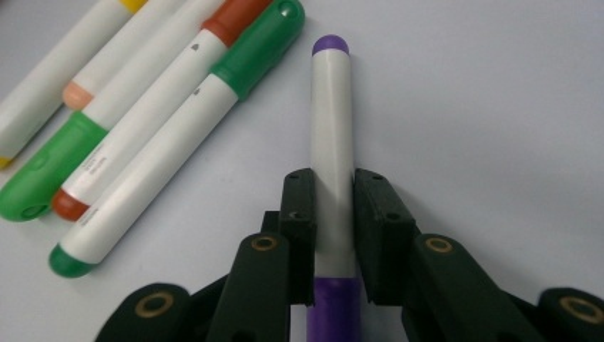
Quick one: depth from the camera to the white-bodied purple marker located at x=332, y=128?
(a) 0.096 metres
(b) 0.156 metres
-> (a) 0.096 metres
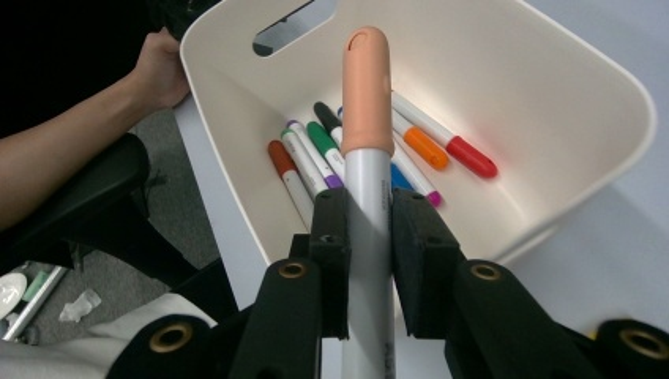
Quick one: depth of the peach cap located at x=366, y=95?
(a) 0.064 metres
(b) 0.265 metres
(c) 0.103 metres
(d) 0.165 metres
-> (c) 0.103 metres
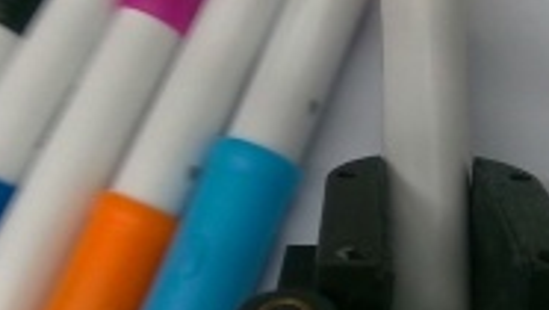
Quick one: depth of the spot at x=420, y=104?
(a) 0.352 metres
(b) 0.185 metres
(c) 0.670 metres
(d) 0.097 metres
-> (d) 0.097 metres
